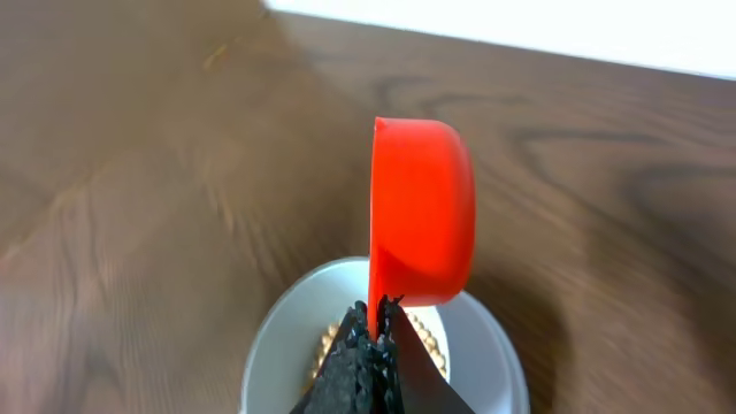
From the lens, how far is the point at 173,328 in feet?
1.292

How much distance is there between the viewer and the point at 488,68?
1.275ft

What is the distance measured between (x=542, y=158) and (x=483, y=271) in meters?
0.108

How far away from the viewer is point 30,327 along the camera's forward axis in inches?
21.10

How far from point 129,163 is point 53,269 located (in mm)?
220

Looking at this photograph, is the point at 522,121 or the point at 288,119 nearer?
the point at 522,121

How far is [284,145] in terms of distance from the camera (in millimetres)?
489

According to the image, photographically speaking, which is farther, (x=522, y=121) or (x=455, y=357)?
(x=522, y=121)

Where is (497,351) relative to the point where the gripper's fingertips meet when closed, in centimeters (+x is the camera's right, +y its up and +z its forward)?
(7.3, -4.5, 10.7)

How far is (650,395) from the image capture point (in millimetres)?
192

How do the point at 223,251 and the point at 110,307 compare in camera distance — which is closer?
the point at 223,251

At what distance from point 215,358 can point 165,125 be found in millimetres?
552

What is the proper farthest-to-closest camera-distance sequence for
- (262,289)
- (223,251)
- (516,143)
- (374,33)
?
1. (374,33)
2. (223,251)
3. (262,289)
4. (516,143)

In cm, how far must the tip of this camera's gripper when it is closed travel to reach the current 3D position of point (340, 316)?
15.9

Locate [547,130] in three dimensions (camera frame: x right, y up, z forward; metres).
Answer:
(0.154, 0.063, 0.312)

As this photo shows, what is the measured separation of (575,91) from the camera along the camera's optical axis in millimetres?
321

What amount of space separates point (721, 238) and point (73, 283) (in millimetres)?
729

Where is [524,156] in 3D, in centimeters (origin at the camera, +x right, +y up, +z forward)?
(13.3, 4.0, 30.8)

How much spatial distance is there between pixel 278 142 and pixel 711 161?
0.432 meters

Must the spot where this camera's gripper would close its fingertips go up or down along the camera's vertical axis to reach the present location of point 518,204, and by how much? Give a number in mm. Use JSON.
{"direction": "up", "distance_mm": 36}

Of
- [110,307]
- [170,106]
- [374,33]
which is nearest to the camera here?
[110,307]

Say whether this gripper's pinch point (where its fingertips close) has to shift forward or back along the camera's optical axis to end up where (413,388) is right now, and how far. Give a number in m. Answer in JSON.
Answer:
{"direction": "back", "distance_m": 0.034}

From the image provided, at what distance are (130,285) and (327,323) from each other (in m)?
0.359

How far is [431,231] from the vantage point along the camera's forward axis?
0.319ft

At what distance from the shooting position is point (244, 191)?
0.473 metres

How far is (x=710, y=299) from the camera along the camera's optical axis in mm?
202

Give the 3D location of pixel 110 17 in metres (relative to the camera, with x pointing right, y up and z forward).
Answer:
(-0.471, 0.348, 0.687)
